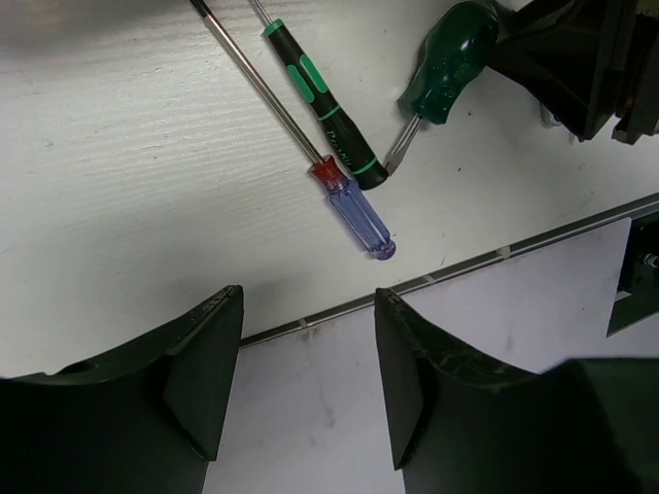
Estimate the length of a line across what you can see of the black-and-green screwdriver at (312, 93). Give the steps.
Actual span ≈ 1.4 cm
Endpoints: (304, 99), (326, 84)
Span in the image = √((326 - 304)² + (99 - 84)²) = 27 px
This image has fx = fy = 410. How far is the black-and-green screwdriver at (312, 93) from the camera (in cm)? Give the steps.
Distance = focal length × actual span / span in the image = 410 × 1.4 / 27 = 21.3 cm
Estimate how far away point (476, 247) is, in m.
0.290
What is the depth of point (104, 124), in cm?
18.7
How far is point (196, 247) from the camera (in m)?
0.220
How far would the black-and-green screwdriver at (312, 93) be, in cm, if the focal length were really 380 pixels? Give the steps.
Distance = focal length × actual span / span in the image = 380 × 1.4 / 27 = 19.7 cm
